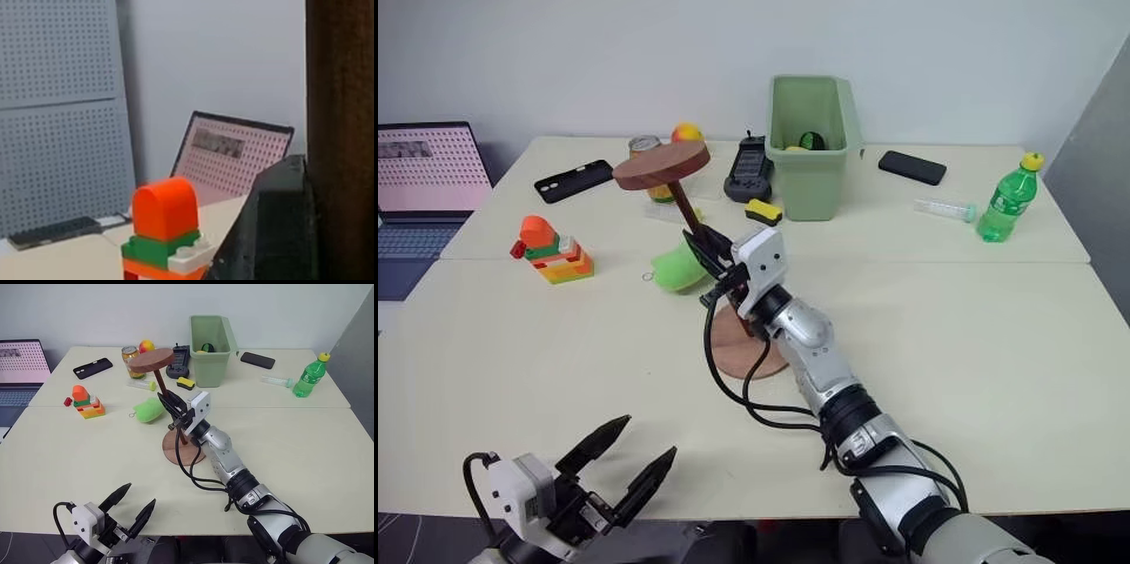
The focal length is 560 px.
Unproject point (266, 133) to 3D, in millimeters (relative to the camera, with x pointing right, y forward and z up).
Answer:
(127, 884, 11)

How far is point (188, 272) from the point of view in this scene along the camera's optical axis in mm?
356

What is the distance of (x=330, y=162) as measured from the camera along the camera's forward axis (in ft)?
0.264

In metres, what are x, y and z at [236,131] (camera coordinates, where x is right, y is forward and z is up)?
(0.086, 0.954, 0.015)

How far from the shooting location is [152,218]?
360 millimetres

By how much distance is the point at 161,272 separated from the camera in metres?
0.366

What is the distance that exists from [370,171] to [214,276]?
0.092ft

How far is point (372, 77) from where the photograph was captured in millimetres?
81

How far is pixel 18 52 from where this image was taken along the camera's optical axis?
1.290 metres

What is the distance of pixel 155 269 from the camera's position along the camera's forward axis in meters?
0.368

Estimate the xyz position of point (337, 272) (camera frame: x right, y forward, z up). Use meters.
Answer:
(0.022, 0.079, -0.019)

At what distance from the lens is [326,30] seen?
0.082 m

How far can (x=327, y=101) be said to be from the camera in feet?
0.266
